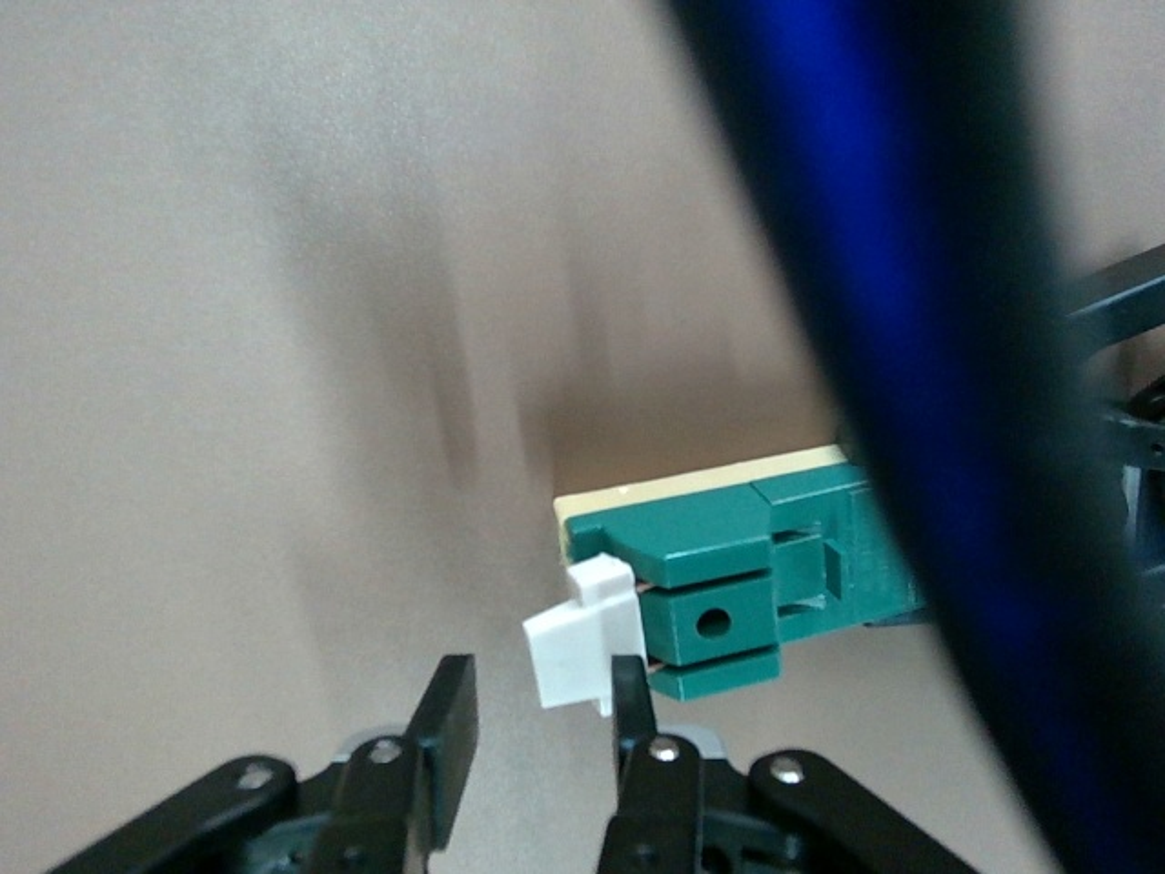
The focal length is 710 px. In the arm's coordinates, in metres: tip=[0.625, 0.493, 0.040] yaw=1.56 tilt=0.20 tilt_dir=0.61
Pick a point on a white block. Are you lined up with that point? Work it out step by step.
White block: at (588, 654)
Spot straight below the gripper: (540, 696)
Gap right in the picture ≈ 0.011 m
Gap up in the picture ≈ 0.011 m
Picture right, in the arm's axes = (cos(yaw), sin(yaw)) = (cos(1.56), sin(1.56)) = (0.011, 1.000)
Picture up, in the arm's axes = (-sin(yaw), cos(yaw)) = (-1.000, 0.011)
Move = gap right × picture right + gap up × picture up = 0.011 × (0.011, 1.000) + 0.011 × (-1.000, 0.011) = (-0.011, 0.011) m
Goal = tip + move = (0.625, 0.493) + (-0.011, 0.011) = (0.614, 0.504) m
Distance to move = √((-0.011)² + 0.011²) = 0.016 m
Lined up (within 0.02 m)? 0.016 < 0.02, so yes
